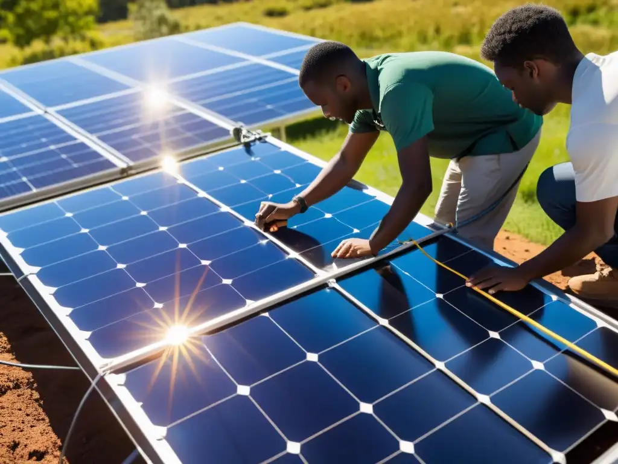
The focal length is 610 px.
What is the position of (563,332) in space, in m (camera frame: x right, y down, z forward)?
(1.55, 0.61, 3.71)

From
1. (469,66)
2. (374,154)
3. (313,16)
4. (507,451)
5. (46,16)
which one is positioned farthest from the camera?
(313,16)

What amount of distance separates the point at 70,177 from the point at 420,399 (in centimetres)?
458

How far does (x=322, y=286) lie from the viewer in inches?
169

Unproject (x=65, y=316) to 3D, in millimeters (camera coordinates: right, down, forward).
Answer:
(-1650, 570, 4141)

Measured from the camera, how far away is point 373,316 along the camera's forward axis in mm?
3918

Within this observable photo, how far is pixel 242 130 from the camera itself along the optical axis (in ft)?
23.0

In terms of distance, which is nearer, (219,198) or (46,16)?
(219,198)

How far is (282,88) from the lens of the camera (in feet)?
28.9

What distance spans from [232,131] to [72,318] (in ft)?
11.5

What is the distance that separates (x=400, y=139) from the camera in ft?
13.9

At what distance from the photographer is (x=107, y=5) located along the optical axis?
4259 centimetres

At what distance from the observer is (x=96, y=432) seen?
205 inches

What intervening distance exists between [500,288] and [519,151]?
165 cm

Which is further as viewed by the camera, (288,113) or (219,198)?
(288,113)

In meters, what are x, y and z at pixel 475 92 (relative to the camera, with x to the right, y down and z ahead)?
(1.31, -1.10, 4.81)

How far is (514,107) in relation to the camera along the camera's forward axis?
507cm

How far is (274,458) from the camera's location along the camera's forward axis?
3.02 m

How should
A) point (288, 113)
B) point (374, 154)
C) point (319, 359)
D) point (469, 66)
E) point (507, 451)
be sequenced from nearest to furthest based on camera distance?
point (507, 451)
point (319, 359)
point (469, 66)
point (288, 113)
point (374, 154)

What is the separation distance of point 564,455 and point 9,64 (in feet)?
94.3

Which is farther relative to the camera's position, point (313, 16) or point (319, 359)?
point (313, 16)

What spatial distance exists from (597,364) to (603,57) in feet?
6.52

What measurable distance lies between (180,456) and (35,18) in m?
27.3
